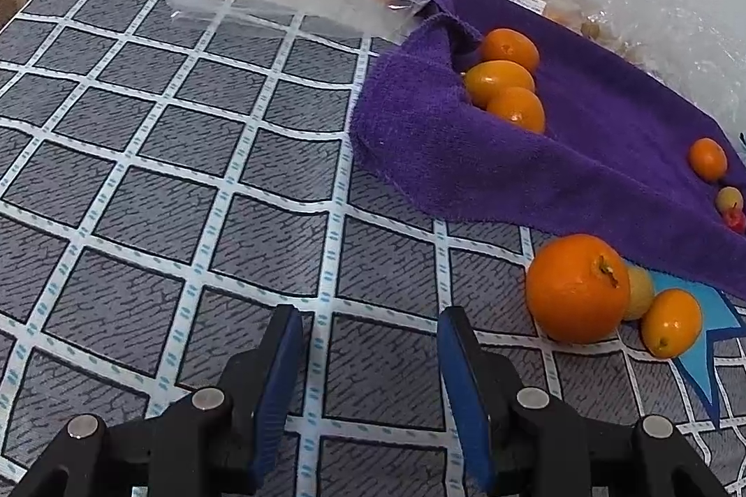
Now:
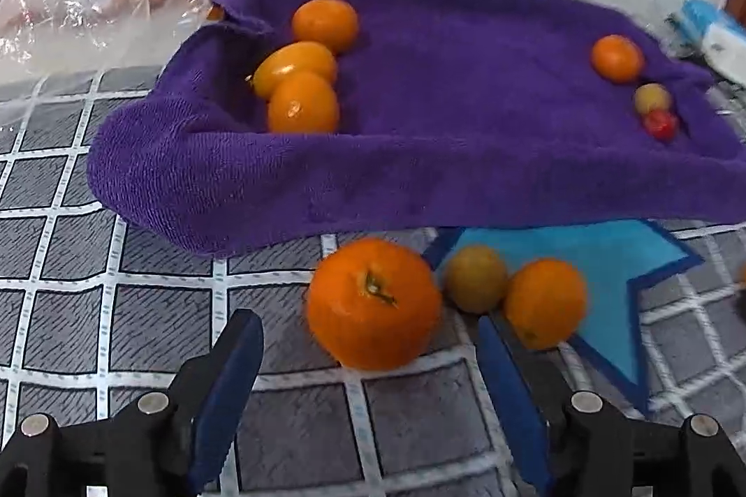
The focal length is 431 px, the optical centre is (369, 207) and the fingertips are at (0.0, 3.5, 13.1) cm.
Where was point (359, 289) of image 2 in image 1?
[594, 270]
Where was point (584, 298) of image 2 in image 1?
[697, 330]
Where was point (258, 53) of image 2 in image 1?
[463, 56]
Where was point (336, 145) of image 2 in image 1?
[569, 158]
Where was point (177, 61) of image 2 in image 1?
[421, 34]
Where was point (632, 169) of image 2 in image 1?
[730, 247]
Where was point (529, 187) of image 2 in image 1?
[668, 238]
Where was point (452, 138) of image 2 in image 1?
[635, 181]
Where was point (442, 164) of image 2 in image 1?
[626, 200]
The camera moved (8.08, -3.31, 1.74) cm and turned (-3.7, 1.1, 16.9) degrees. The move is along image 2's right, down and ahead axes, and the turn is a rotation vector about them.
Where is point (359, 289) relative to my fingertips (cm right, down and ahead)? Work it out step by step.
Match in image 1: (594, 270)
Lens distortion: too large to triangulate
Depth by eye ≈ 11.9 cm
Right of the camera = (x - centre x) · depth / focal length = (359 - 369) · 11.9 / 431 = -0.3 cm
Down from the camera = (y - centre y) · depth / focal length = (289 - 207) · 11.9 / 431 = 2.3 cm
Offset = (right, down, depth) - fingertips = (-0.3, 2.3, 11.9) - (0.0, 3.5, 13.1) = (-0.3, -1.2, -1.2) cm
Would closing now pinch that exact spot? maybe
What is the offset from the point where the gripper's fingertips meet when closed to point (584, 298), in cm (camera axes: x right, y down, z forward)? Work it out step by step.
Match in image 1: (697, 330)
Lens distortion: too large to triangulate
Depth by eye ≈ 13.6 cm
Right of the camera ≈ 7.6 cm
Down from the camera ≈ 3.2 cm
Offset = (right, down, depth) - fingertips = (7.6, 3.2, 13.6) - (0.0, 3.5, 13.1) = (7.6, -0.3, 0.5) cm
Would closing now pinch that exact spot? no
